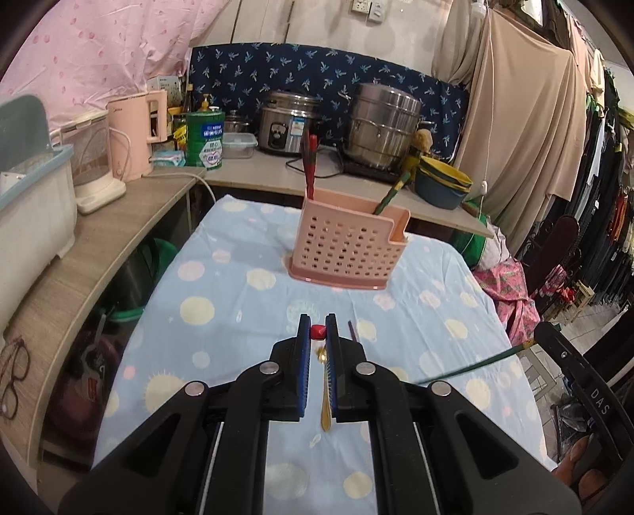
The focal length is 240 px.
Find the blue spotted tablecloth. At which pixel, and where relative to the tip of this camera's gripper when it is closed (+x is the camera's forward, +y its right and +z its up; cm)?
[222, 301], offset (21.1, -14.2, -3.2)

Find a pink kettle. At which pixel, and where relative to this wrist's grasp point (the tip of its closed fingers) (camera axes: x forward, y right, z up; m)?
(137, 131), offset (0.319, -0.479, 0.368)

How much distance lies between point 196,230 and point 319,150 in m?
0.832

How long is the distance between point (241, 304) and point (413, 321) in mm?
288

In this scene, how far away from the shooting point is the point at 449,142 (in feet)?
3.301

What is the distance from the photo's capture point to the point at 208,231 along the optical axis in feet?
1.509

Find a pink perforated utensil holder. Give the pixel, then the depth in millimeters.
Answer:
[349,246], 380 millimeters

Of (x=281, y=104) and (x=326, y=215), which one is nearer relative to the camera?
(x=326, y=215)

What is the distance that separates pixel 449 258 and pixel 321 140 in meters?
0.904

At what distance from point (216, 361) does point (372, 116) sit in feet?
2.794

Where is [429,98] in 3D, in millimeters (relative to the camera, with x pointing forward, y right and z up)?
(959, 570, 809)

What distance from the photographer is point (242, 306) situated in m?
0.343

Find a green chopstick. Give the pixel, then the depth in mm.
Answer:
(390,194), 390 mm

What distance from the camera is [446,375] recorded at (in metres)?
0.309

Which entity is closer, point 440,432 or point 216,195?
point 440,432

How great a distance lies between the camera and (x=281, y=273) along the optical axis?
0.416 m

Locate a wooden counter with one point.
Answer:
(75, 254)

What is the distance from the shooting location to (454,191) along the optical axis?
77.4 centimetres

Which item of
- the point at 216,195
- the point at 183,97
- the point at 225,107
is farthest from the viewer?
the point at 225,107

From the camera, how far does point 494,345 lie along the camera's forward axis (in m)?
0.375

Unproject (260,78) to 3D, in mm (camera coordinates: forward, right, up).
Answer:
(921, -278, 862)

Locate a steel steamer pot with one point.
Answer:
(380,127)

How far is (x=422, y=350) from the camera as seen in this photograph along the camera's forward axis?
0.347 meters
